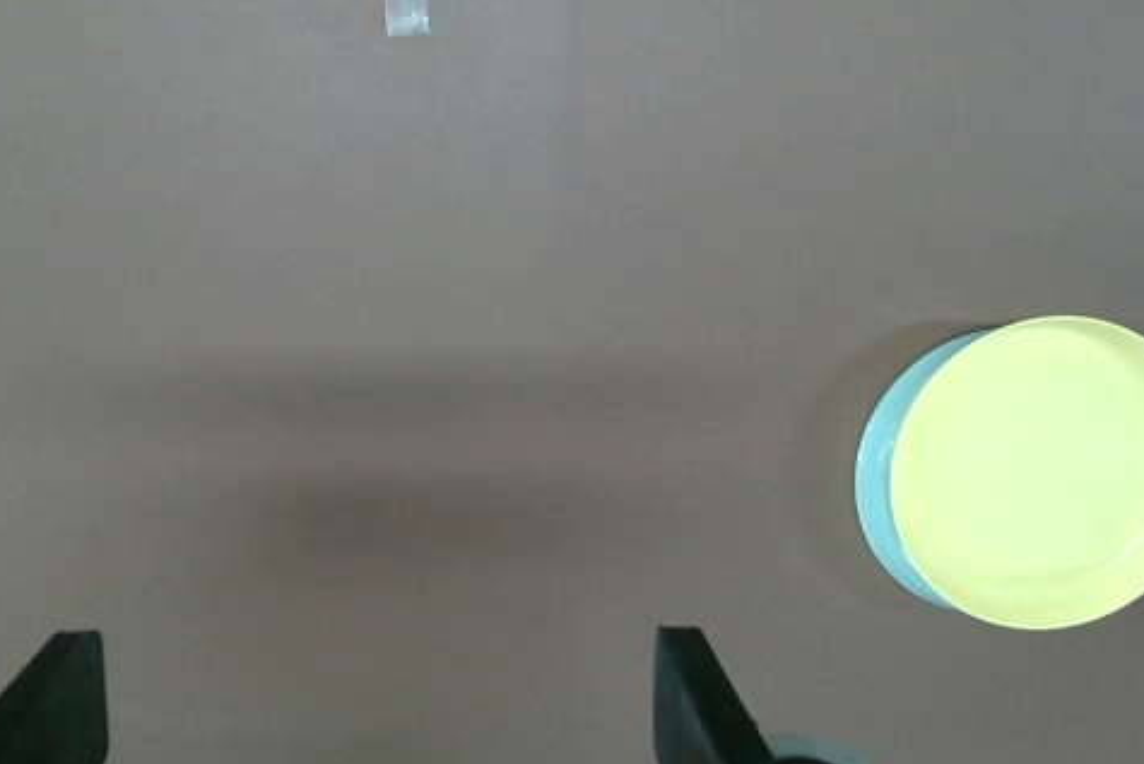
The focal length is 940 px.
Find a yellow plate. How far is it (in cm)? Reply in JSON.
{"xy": [1048, 449], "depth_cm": 54.4}
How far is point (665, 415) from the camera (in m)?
0.555
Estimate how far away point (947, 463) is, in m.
0.545
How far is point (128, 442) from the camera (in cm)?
55.6
